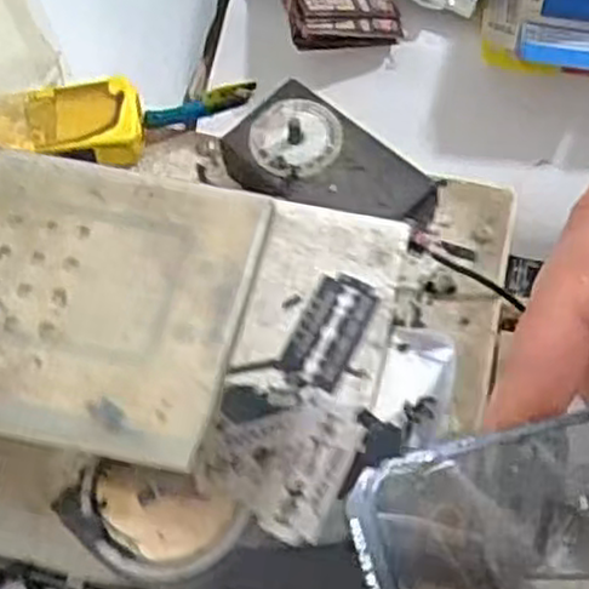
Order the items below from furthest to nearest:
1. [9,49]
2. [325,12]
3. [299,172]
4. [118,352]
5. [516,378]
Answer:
1. [325,12]
2. [9,49]
3. [299,172]
4. [118,352]
5. [516,378]

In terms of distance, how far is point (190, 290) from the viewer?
0.25 m

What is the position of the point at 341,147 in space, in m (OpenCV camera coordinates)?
(0.021, -0.065, 0.375)

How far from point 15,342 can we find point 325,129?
187 mm

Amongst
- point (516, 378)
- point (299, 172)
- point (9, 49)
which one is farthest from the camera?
point (9, 49)

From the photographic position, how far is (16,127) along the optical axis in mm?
400

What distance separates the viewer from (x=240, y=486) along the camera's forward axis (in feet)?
0.90

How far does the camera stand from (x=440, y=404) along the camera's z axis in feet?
1.18

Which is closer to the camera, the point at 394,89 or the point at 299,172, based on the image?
the point at 299,172

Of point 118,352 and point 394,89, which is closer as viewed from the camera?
point 118,352

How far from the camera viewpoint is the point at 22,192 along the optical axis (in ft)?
0.86

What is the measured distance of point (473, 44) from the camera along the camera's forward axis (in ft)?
3.07

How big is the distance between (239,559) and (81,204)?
114mm

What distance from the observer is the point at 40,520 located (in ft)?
0.91

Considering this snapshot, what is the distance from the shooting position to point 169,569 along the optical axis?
0.27 metres

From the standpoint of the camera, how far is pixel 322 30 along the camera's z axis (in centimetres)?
89.8

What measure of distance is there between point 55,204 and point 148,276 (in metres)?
0.04

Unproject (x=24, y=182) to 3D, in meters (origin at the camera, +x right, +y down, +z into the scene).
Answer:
(-0.080, -0.034, 0.263)

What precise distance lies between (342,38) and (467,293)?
59.3 centimetres

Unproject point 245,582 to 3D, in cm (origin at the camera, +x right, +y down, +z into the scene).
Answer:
(-1.4, 8.2, 26.3)

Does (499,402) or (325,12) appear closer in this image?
(499,402)

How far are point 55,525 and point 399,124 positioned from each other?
0.72 meters

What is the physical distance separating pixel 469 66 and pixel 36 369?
798mm
